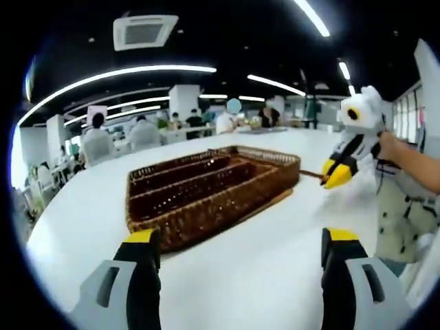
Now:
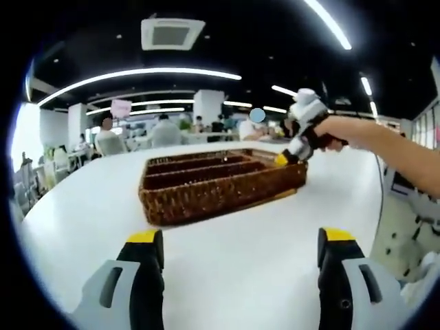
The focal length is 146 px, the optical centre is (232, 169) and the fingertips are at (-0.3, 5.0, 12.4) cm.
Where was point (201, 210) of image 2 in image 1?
[199, 229]
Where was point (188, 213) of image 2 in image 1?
[185, 236]
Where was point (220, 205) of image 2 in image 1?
[218, 222]
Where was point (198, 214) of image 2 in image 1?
[196, 236]
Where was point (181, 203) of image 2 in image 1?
[177, 229]
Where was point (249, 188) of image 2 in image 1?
[246, 198]
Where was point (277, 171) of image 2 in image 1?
[272, 174]
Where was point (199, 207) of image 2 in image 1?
[196, 227]
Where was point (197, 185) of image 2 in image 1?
[191, 208]
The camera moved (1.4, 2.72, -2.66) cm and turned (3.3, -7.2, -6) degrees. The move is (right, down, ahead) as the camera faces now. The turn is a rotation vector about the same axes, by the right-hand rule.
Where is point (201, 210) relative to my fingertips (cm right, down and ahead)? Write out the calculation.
In image 1: (199, 229)
Lens distortion: too large to triangulate
Depth by eye ≈ 19.4 cm
Right of the camera ≈ -4.3 cm
Down from the camera ≈ 5.6 cm
Offset = (right, down, depth) - fingertips = (-4.3, 5.6, 19.4) - (-0.3, 5.0, 12.4) = (-4.0, 0.6, 7.0) cm
Would closing now pinch that exact spot? no
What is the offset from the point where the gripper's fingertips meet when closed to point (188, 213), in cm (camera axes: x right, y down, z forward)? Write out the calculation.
In image 1: (185, 236)
Lens distortion: too large to triangulate
Depth by eye ≈ 18.5 cm
Right of the camera ≈ -5.9 cm
Down from the camera ≈ 6.0 cm
Offset = (right, down, depth) - fingertips = (-5.9, 6.0, 18.5) - (-0.3, 5.0, 12.4) = (-5.6, 1.0, 6.1) cm
Would closing now pinch that exact spot? no
